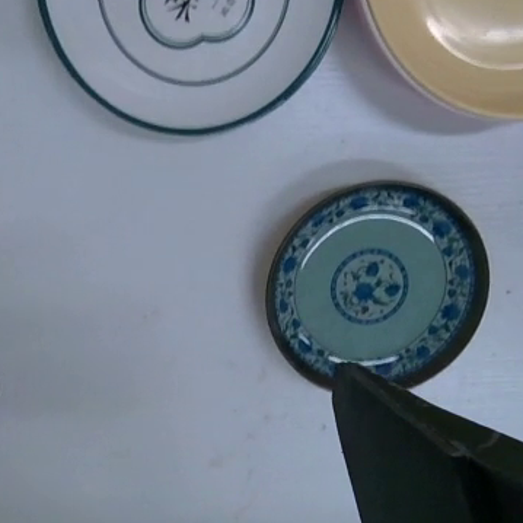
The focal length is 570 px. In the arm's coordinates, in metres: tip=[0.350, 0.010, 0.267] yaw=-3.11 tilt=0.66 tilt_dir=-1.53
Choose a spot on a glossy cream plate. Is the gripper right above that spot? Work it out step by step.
Glossy cream plate: pixel (506, 35)
Going straight down, the gripper lands at: (176, 253)
Offset right in the picture ≈ 0.203 m
Offset up in the picture ≈ 0.135 m
Picture right, in the arm's axes = (cos(yaw), sin(yaw)) = (cos(-3.11), sin(-3.11)) = (-1.000, -0.032)
Picture up, in the arm's axes = (-sin(yaw), cos(yaw)) = (0.032, -1.000)
Move = offset right × picture right + offset up × picture up = 0.203 × (-1.000, -0.032) + 0.135 × (0.032, -1.000) = (-0.199, -0.141) m
Goal = tip + move = (0.350, 0.010) + (-0.199, -0.141) = (0.151, -0.131) m
Distance to move = √((-0.199)² + (-0.141)²) = 0.244 m
Lined up (within 0.02 m)? 0.244 ≥ 0.02, so no
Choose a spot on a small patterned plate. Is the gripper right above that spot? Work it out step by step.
Small patterned plate: pixel (379, 274)
Going straight down, the gripper lands at: (176, 253)
Offset right in the picture ≈ 0.140 m
Offset up in the picture ≈ -0.014 m
Picture right, in the arm's axes = (cos(yaw), sin(yaw)) = (cos(-3.11), sin(-3.11)) = (-1.000, -0.032)
Picture up, in the arm's axes = (-sin(yaw), cos(yaw)) = (0.032, -1.000)
Move = offset right × picture right + offset up × picture up = 0.140 × (-1.000, -0.032) + (-0.014) × (0.032, -1.000) = (-0.140, 0.010) m
Goal = tip + move = (0.350, 0.010) + (-0.140, 0.010) = (0.210, 0.020) m
Distance to move = √((-0.140)² + 0.010²) = 0.140 m
Lined up (within 0.02 m)? 0.140 ≥ 0.02, so no
